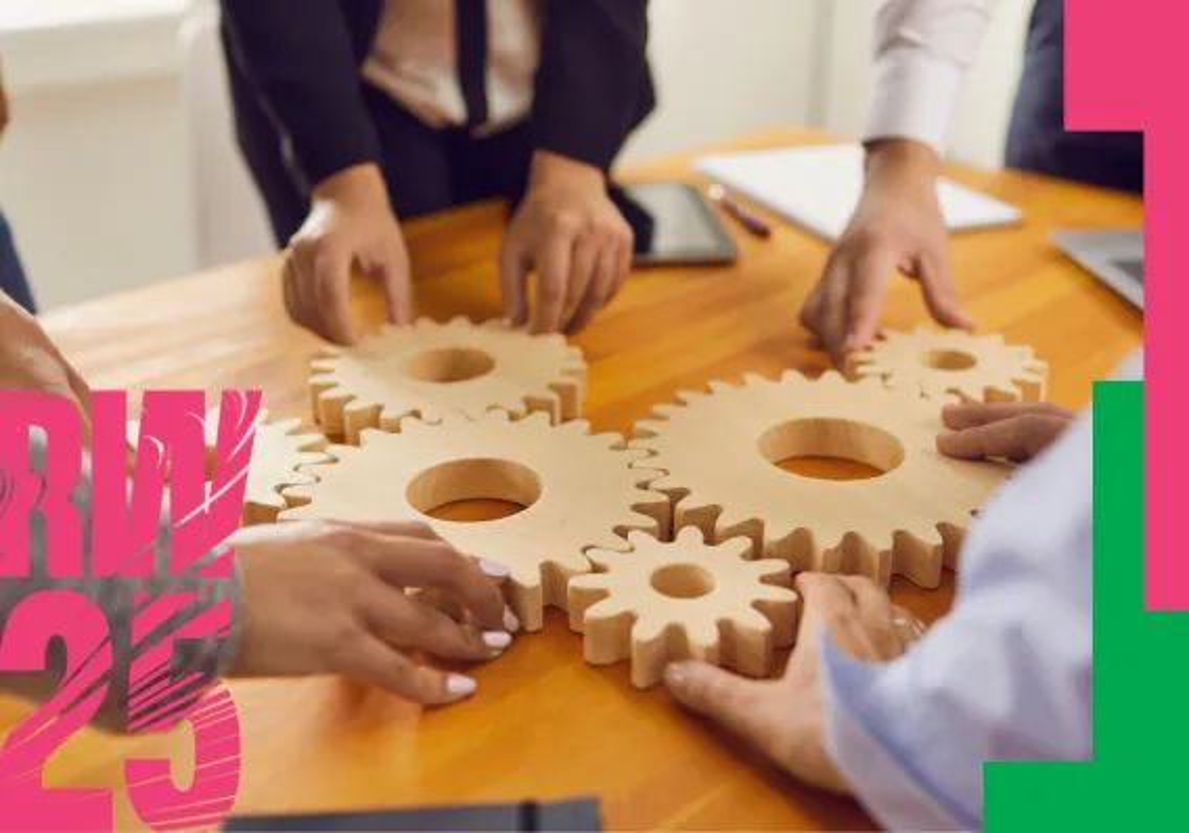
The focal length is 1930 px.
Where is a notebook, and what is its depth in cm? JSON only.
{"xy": [834, 187], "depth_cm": 163.1}
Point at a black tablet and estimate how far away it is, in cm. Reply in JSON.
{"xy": [675, 224], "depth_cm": 155.4}
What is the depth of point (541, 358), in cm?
128.6
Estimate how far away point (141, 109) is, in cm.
219.4
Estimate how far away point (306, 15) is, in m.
1.374
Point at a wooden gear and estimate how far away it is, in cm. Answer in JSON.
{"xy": [495, 469], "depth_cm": 114.6}
